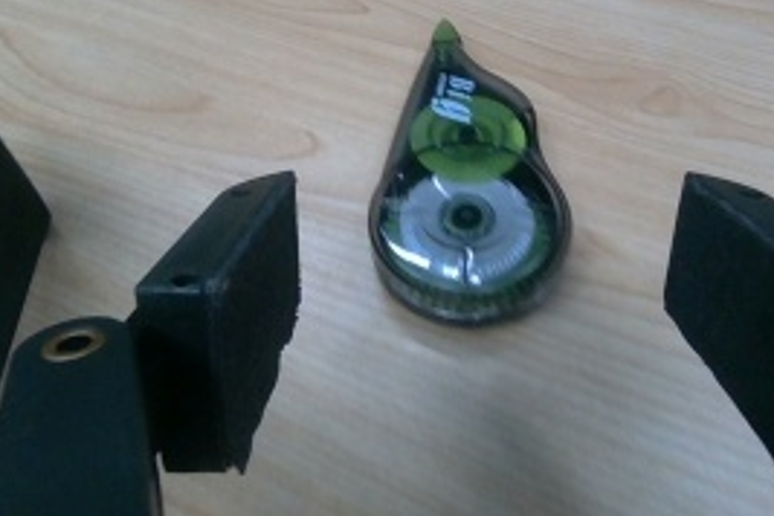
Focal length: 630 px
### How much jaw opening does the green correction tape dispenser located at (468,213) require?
5.0 centimetres

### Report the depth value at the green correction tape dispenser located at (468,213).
15.3 centimetres

